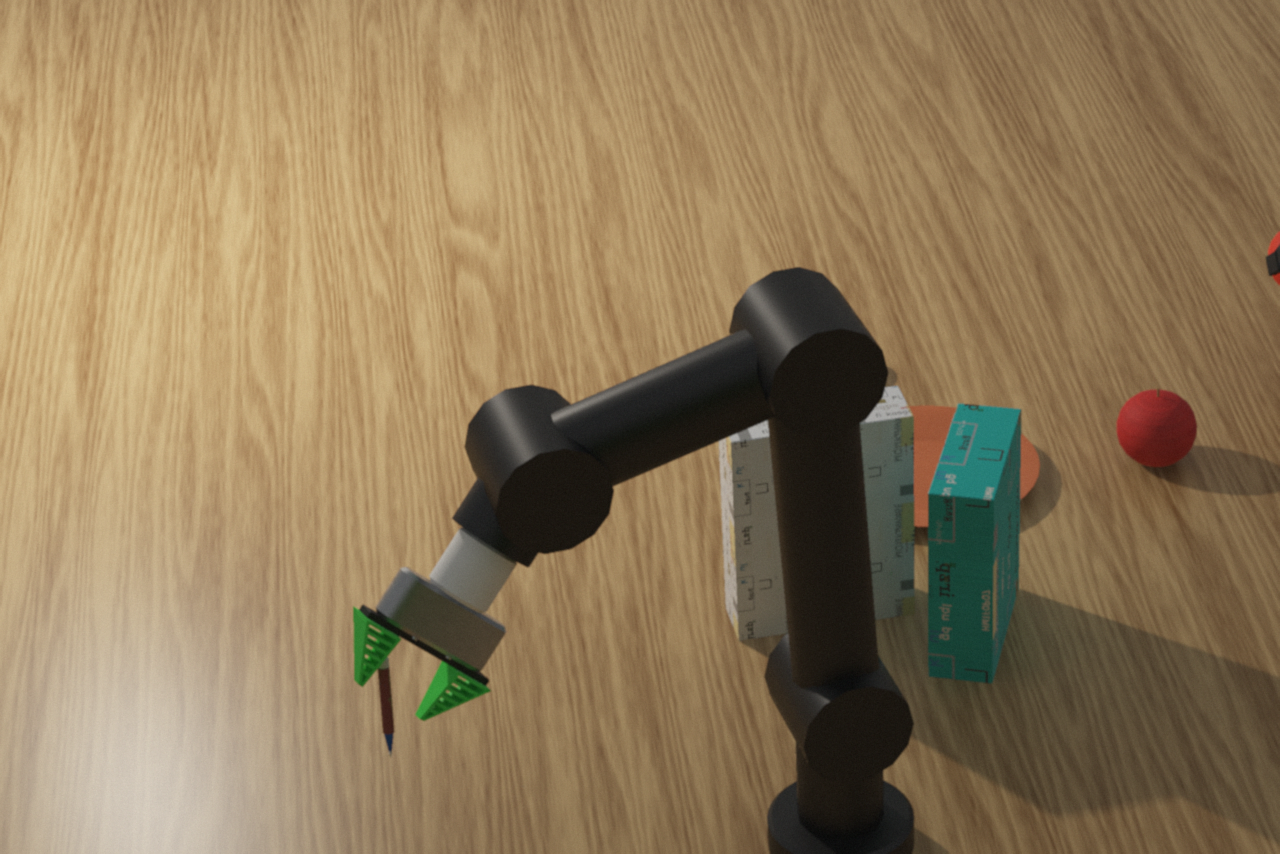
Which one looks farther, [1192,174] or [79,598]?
[1192,174]

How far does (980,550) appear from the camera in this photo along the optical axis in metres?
2.91

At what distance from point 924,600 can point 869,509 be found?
0.14m

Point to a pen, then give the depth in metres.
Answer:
(386, 703), 2.585 metres

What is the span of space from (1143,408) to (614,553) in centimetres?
54.7

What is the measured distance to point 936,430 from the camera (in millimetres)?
3347

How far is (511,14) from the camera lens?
4290mm

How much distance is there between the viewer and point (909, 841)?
2.77 meters

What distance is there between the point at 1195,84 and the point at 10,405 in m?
1.50

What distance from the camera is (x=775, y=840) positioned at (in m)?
2.76

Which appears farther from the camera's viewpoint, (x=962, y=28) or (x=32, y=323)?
(x=962, y=28)

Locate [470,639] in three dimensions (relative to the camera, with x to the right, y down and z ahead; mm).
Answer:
(-134, 168, 2586)

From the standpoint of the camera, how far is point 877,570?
3.05 m

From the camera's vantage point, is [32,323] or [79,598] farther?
[32,323]

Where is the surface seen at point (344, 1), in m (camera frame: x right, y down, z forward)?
(-0.393, -0.566, 4.351)

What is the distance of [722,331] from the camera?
3558 millimetres

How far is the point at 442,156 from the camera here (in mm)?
3949

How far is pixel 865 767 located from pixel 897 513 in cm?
38.7
